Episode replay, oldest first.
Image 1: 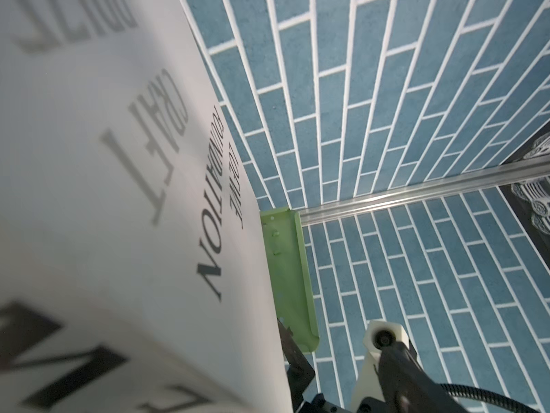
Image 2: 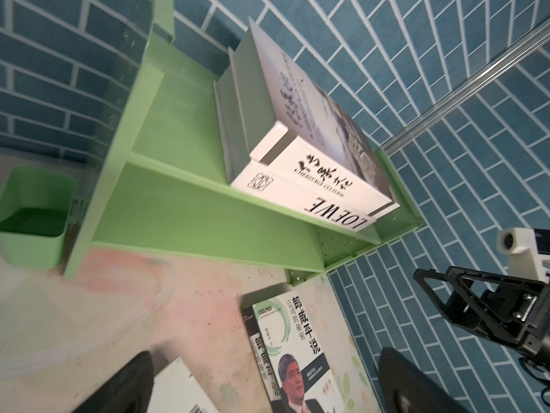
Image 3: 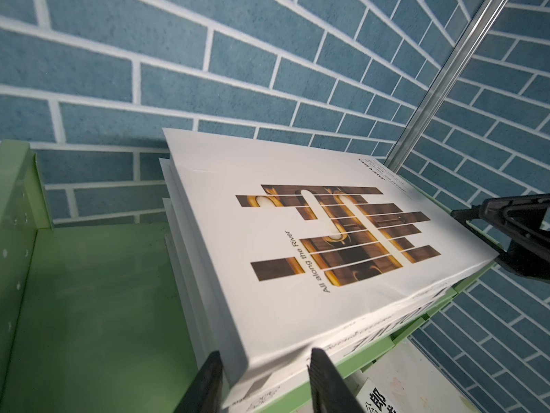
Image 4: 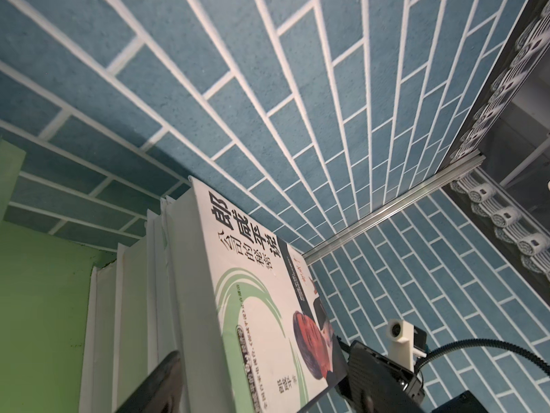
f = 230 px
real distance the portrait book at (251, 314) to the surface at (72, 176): 22 centimetres
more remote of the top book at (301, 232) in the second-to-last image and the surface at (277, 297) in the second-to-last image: the top book at (301, 232) in the second-to-last image
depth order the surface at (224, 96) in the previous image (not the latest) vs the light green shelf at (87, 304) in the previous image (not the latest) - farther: the surface at (224, 96) in the previous image (not the latest)
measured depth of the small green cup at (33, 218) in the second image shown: 32 centimetres
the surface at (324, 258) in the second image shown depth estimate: 60 centimetres
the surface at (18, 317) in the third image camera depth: 14 centimetres
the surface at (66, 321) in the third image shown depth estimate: 15 centimetres
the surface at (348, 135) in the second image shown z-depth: 35 centimetres
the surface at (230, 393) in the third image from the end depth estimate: 39 centimetres
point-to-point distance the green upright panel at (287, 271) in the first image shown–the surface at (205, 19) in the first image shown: 29 centimetres
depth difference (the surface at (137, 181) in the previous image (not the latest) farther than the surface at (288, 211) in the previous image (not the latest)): 11 centimetres
